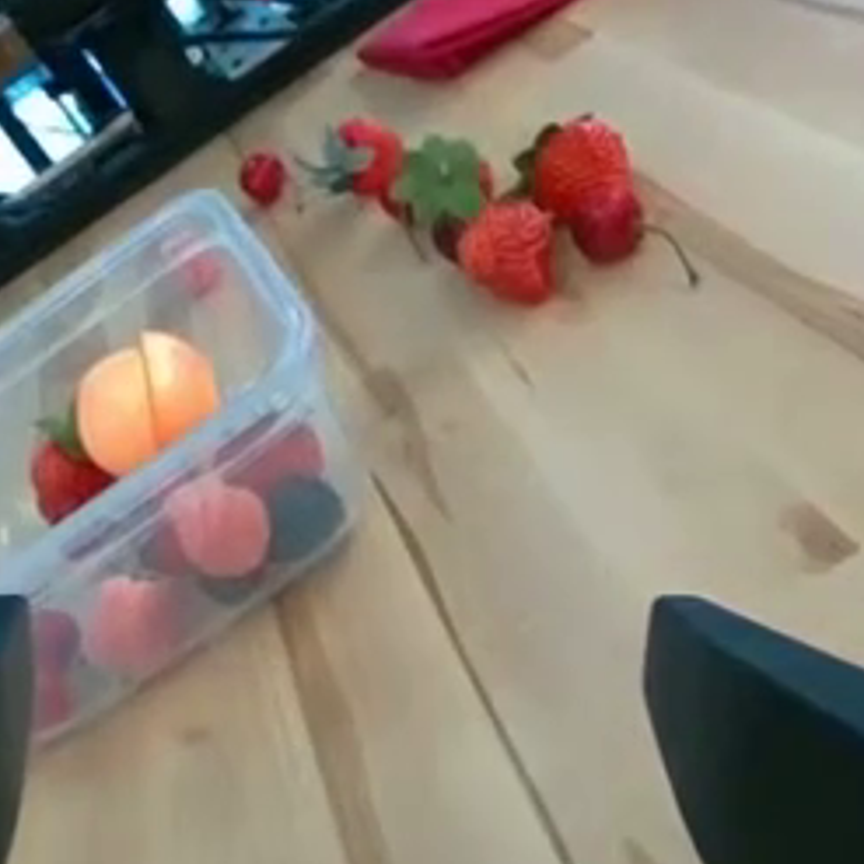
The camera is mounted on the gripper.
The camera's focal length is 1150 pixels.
Q1. Taking x as the pixel column, increasing rightward, which object would argmax over x return: the strawberry seen at (505,250) or the pale orange round fruit seen at (148,397)?
A1. the strawberry

Q2. A cursor meant for the strawberry seen at (505,250) was placed on the pale orange round fruit seen at (148,397) by mistake. Which direction, as seen in this photo, corrects it: right or left?
A2. right

